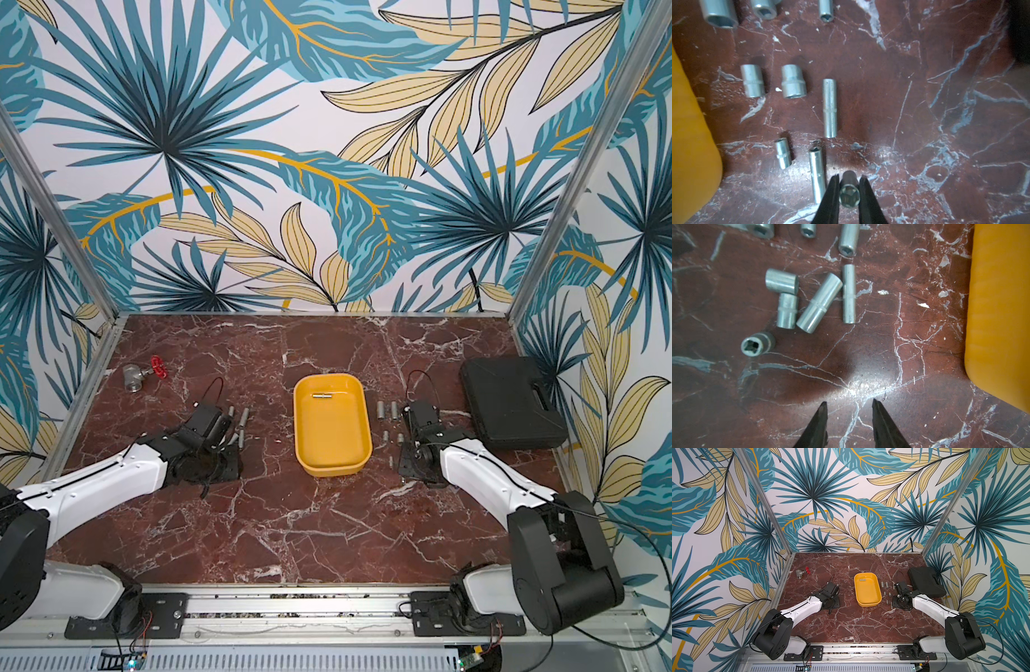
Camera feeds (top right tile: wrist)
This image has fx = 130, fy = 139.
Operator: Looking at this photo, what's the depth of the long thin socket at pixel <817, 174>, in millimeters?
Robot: Approximately 114 mm.
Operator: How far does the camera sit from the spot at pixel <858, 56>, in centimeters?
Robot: Approximately 11.0 cm.
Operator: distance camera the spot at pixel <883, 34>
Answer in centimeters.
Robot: Approximately 10.8 cm.
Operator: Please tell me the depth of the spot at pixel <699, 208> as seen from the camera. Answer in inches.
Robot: Approximately 4.1 in.
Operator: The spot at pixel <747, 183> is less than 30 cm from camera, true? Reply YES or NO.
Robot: YES.
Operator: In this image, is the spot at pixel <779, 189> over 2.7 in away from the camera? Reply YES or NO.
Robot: YES.
